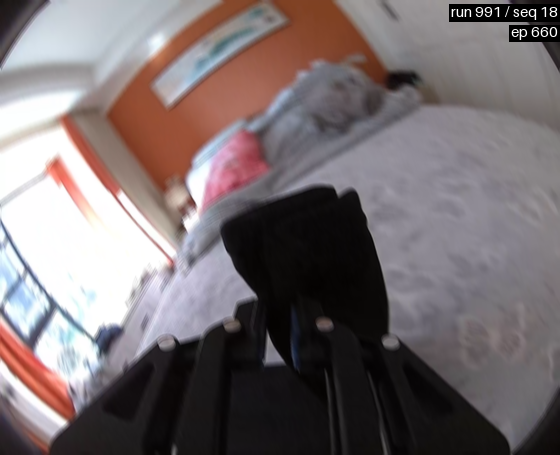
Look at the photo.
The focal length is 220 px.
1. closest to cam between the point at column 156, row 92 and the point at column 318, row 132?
point at column 318, row 132
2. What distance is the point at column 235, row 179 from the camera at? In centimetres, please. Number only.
120
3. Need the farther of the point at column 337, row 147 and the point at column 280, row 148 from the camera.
point at column 280, row 148
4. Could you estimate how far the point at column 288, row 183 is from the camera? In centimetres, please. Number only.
106
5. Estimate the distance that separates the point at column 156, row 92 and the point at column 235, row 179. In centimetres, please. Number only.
157
